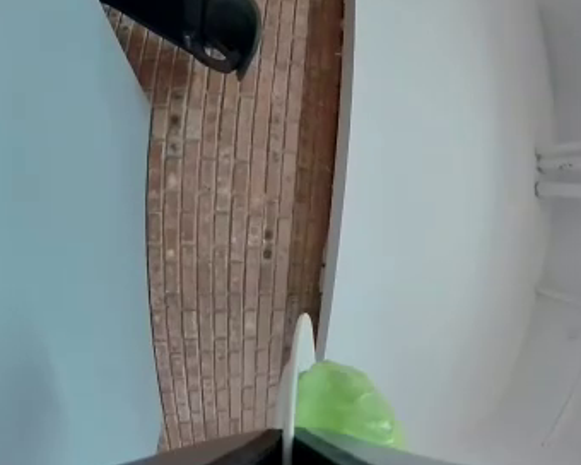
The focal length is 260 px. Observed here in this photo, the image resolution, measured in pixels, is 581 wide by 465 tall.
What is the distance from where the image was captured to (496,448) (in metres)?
1.193

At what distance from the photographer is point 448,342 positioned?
38.61 inches

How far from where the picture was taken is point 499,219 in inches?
41.13

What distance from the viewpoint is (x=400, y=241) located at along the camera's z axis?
0.886 m

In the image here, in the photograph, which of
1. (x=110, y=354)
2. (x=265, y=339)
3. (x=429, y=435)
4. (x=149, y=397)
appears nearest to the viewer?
(x=110, y=354)

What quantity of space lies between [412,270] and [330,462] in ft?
3.130

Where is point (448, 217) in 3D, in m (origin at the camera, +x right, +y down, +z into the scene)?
(0.613, -0.082, 0.945)

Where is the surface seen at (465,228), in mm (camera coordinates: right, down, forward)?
(720, -51, 974)

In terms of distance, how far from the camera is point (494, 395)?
1143 millimetres

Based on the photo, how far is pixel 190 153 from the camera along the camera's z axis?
0.823 m

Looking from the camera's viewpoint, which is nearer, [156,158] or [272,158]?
[156,158]

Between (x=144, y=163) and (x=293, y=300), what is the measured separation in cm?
68.4

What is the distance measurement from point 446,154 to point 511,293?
0.835m

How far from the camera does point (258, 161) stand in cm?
88.6

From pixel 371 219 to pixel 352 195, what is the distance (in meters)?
0.103

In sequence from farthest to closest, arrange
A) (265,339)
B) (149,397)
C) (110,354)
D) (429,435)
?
(429,435)
(265,339)
(149,397)
(110,354)

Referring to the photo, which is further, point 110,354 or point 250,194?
point 250,194

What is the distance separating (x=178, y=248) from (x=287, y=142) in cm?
51.4

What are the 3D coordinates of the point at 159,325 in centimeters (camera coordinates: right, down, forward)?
(-46.0, 30.5, 79.1)

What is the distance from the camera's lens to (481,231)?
1004mm

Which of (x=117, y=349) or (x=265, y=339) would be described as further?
(x=265, y=339)

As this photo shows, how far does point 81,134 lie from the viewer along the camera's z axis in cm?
37.7

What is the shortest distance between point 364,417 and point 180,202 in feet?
2.756
